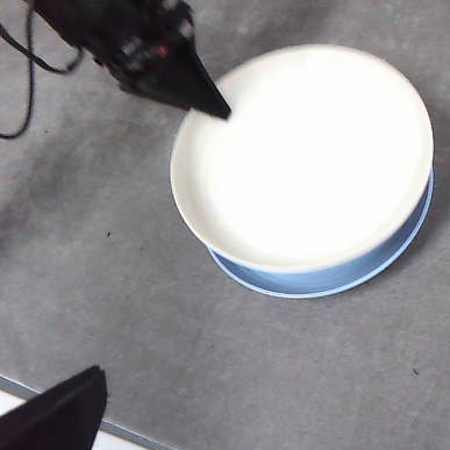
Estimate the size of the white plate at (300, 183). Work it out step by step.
Physical size ≈ 20.2 cm
Edge pixels: (171, 158), (431, 158)
Size in the image = 431 - 171 = 260 px
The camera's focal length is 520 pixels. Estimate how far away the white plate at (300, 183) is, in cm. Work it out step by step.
Depth = focal length × physical size / size in the image = 520 × 20.2 / 260 = 40.4 cm
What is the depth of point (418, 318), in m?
0.388
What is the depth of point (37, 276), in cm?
50.2
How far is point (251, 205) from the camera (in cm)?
42.8
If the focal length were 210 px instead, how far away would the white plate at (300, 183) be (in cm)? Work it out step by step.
Depth = focal length × physical size / size in the image = 210 × 20.2 / 260 = 16.3 cm
